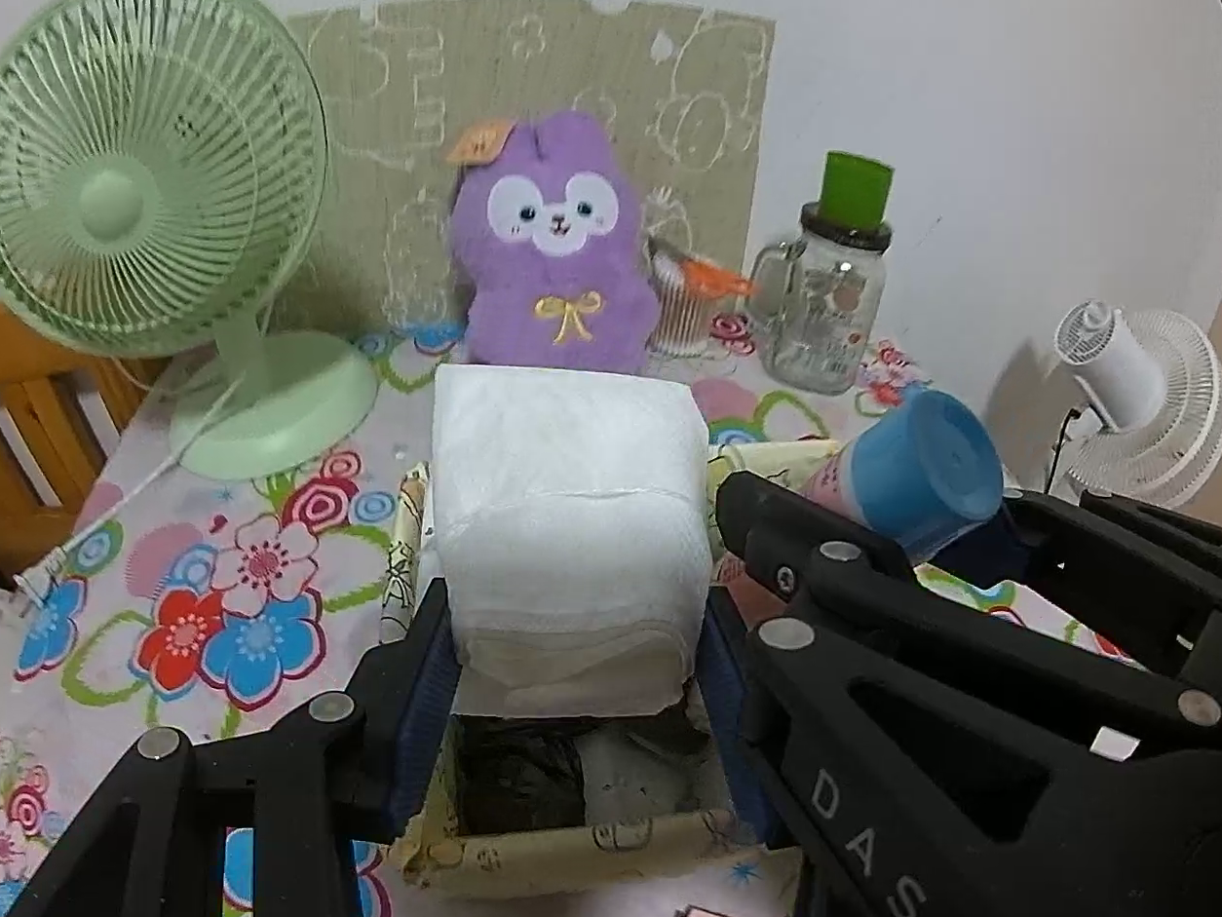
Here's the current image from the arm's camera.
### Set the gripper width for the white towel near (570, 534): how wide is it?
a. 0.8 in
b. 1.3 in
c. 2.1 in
c.

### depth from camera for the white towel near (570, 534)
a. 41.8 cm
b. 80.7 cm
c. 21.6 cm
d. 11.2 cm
d.

